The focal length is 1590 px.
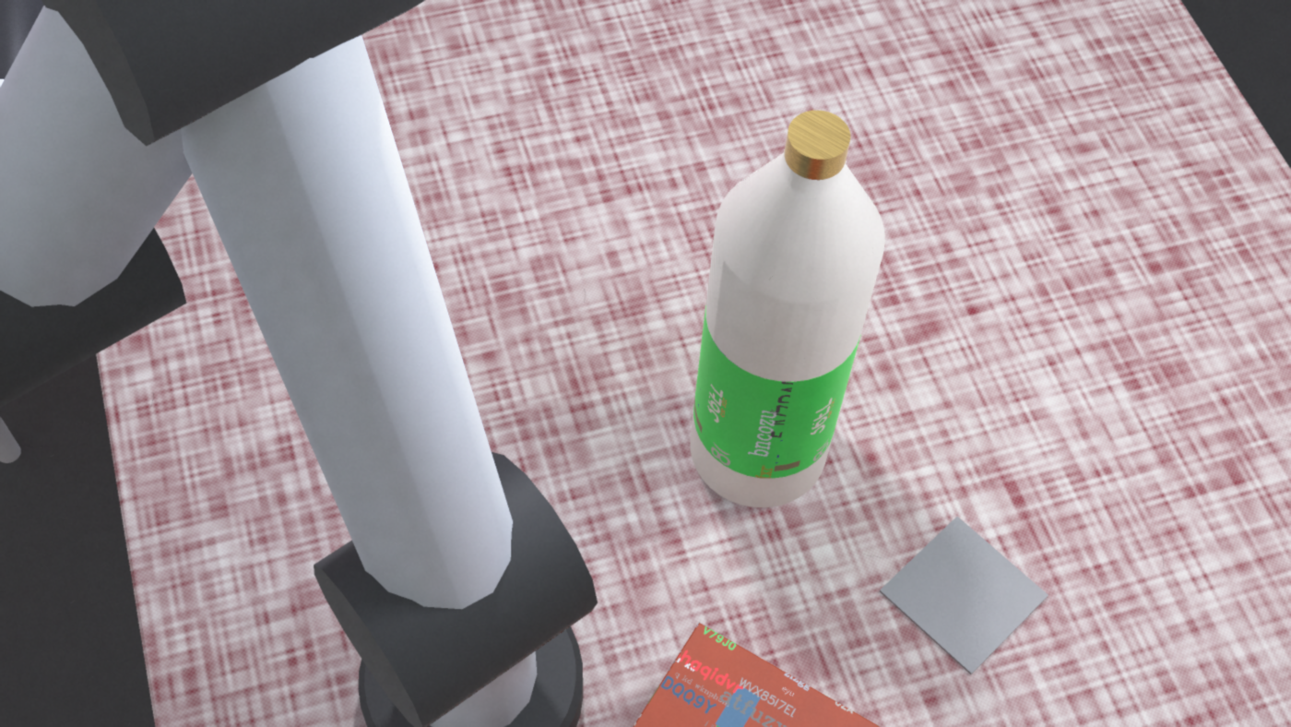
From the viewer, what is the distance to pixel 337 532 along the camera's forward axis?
981mm

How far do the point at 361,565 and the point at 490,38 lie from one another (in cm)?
55.5

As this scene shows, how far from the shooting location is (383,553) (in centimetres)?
72.0

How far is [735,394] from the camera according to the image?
0.90 metres

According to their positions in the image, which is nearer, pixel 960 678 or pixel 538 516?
pixel 538 516

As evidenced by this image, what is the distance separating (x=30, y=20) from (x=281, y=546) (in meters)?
0.39

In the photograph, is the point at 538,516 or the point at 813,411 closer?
the point at 538,516

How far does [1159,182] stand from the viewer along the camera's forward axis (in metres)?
1.14

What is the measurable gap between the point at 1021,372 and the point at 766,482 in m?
0.21

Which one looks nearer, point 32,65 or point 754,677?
point 32,65

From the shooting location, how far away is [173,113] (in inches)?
19.98

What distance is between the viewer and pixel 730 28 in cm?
120.8

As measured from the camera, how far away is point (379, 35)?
1.19m

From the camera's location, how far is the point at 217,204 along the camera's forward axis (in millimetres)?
577

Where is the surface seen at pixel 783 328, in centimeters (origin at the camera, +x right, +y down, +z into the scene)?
(7.1, -1.8, 82.3)

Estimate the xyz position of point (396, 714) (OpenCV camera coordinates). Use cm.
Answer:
(-13.8, 19.5, 88.6)

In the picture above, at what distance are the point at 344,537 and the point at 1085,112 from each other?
0.62 meters

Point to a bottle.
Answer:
(784, 316)
